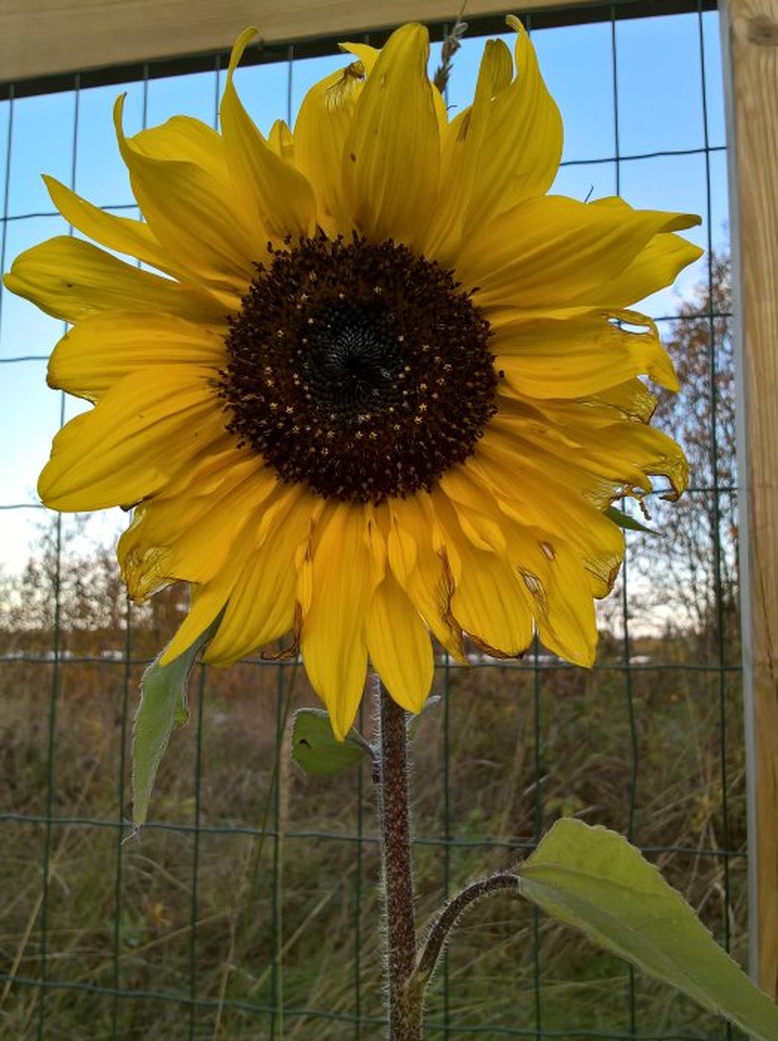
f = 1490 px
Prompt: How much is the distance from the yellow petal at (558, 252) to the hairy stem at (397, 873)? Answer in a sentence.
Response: I get 7.2 in.

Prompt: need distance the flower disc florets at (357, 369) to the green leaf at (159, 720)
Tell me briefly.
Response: Looks like 4.8 in.

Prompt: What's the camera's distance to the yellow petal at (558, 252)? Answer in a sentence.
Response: The depth is 16.3 in.

